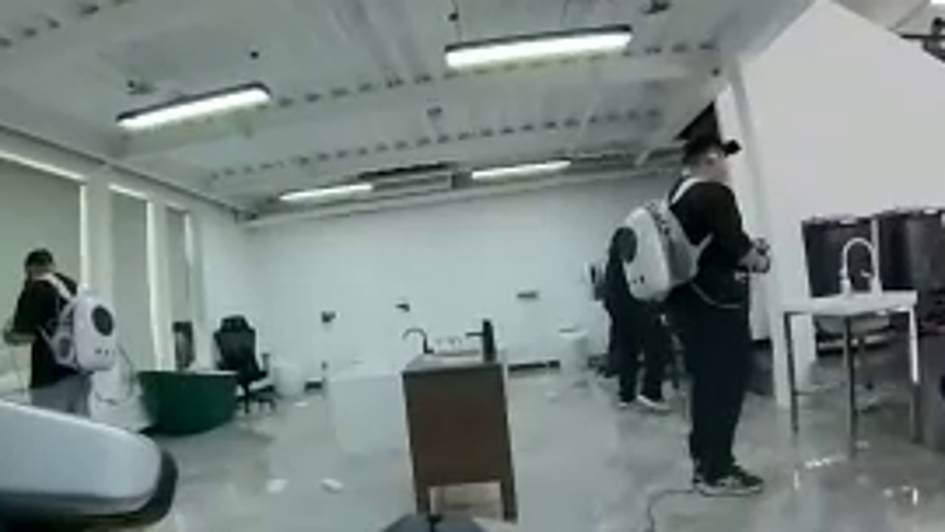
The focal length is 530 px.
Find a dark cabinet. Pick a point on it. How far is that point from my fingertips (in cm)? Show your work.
Where the fingertips would meet: pixel (402, 515), depth ~ 10.7 cm
Dark cabinet: pixel (460, 428), depth ~ 228.1 cm
Forward = object depth - fingertip depth = 228.1 - 10.7 = 217.4 cm
Right of the fingertips ~ 11.7 cm
Down from the fingertips ~ 66.4 cm
Straight-line distance = sqrt(forward**2 + right**2 + down**2) = sqrt(217.4**2 + 11.7**2 + 66.4**2) = 227.6 cm
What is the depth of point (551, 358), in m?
4.846
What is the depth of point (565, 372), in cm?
483.8
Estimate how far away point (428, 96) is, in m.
4.280
